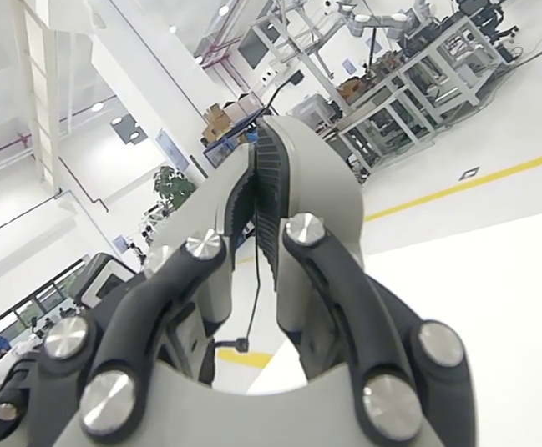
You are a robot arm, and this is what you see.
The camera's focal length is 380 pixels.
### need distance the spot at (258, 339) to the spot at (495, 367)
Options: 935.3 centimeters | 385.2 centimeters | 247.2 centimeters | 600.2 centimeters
247.2 centimeters

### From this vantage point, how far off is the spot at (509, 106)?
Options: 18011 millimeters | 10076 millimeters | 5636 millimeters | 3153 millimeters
3153 millimeters

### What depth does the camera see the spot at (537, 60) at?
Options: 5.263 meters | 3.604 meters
3.604 meters

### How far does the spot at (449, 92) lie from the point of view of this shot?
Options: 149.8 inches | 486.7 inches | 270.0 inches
149.8 inches

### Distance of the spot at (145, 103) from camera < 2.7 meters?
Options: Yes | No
No

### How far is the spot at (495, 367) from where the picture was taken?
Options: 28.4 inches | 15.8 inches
15.8 inches

